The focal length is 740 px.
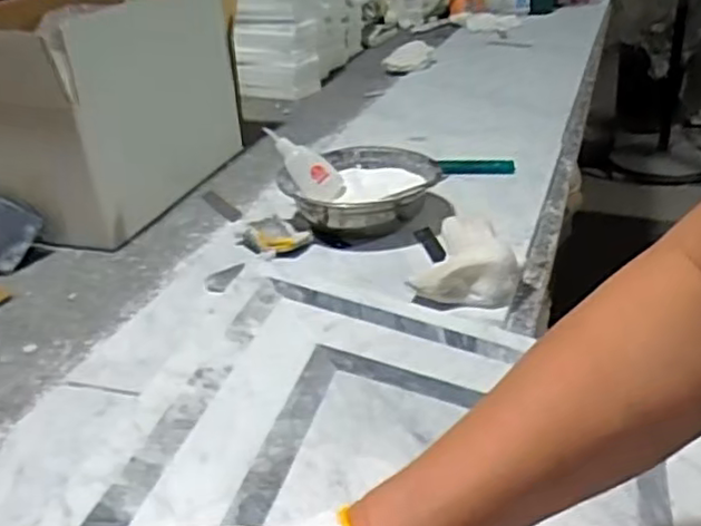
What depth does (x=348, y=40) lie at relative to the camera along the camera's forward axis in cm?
157.4

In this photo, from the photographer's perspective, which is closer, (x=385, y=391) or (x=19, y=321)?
(x=385, y=391)

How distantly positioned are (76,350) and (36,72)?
0.269 meters

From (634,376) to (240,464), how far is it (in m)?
0.222

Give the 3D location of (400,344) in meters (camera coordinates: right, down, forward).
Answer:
(0.036, 0.059, 0.530)

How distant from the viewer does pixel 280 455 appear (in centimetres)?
42.4

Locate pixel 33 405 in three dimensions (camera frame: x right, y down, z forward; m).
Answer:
(-0.231, 0.104, 0.557)

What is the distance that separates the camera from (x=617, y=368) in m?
0.296

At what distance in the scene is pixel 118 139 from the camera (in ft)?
3.206

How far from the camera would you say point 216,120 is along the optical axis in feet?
3.425

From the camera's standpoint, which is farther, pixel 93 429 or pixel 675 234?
pixel 93 429

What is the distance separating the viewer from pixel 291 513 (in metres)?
0.389

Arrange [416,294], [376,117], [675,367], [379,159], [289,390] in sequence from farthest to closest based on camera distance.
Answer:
1. [376,117]
2. [379,159]
3. [416,294]
4. [289,390]
5. [675,367]

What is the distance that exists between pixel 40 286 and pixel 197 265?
15.1 cm

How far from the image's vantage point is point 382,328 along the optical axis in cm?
54.3

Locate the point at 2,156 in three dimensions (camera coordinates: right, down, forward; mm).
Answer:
(-355, -109, 785)

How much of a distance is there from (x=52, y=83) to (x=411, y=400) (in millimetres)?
477

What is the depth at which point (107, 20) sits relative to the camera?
85.0 centimetres

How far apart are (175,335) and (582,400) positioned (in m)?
0.404

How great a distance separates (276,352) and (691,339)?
0.910 ft

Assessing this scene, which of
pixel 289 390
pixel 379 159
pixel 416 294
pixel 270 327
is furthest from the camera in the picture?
pixel 379 159

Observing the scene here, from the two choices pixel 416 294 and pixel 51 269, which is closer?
pixel 416 294

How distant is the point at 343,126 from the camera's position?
1141 mm
